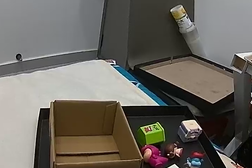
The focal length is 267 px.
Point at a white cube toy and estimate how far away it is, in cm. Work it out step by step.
Location: (190, 130)
Edge pixels: (177, 131), (201, 131)
Size in the image = 201 − 177 = 24 px
Physical size ≈ 6.3 cm
Depth = focal length × physical size / size in the image = 267 × 6.3 / 24 = 70.1 cm
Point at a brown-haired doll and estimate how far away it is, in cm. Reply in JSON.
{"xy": [173, 150], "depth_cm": 61.3}
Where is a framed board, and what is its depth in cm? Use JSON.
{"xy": [189, 81], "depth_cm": 103.7}
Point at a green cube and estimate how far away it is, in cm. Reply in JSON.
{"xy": [151, 134], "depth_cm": 61.9}
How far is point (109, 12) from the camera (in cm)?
188.4
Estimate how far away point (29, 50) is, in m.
1.771
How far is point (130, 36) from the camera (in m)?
1.086
